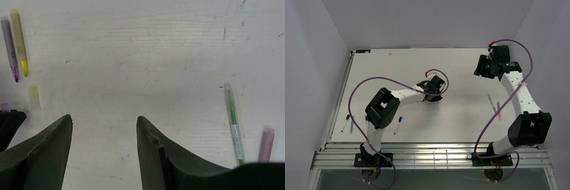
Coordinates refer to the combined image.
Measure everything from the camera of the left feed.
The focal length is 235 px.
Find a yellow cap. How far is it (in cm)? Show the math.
Position in the image: (34, 96)
Edge pixels: (32, 85), (36, 109)
Size in the image = sqrt((36 - 32)^2 + (109 - 85)^2) = 24 px
True size: about 4.1 cm
Depth = focal length * true size / size in the image = 235 * 4.1 / 24 = 40.1 cm
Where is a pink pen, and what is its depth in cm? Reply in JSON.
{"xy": [266, 144], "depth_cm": 30.3}
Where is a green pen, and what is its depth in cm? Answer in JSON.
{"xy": [234, 124], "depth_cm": 31.0}
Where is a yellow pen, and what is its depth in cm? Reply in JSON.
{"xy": [19, 50], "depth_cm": 36.9}
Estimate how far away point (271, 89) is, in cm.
29.3
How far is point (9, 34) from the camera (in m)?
0.372
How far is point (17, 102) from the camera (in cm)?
39.7
